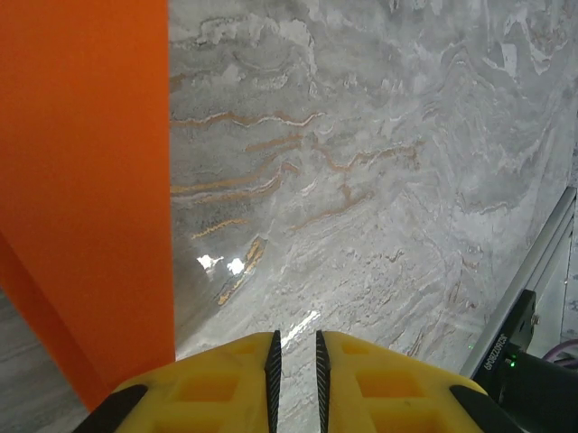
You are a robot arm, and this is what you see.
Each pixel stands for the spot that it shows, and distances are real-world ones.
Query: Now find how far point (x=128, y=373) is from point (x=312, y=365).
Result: 3.3 inches
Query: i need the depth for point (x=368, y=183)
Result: 5.7 inches
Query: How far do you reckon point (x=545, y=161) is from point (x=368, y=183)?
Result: 11.9 inches
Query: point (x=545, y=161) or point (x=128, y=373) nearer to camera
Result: point (x=128, y=373)
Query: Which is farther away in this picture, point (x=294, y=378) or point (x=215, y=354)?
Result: point (x=294, y=378)
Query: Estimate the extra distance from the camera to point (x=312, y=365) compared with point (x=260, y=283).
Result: 1.0 inches
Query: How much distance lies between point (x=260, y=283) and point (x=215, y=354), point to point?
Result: 1.6 inches
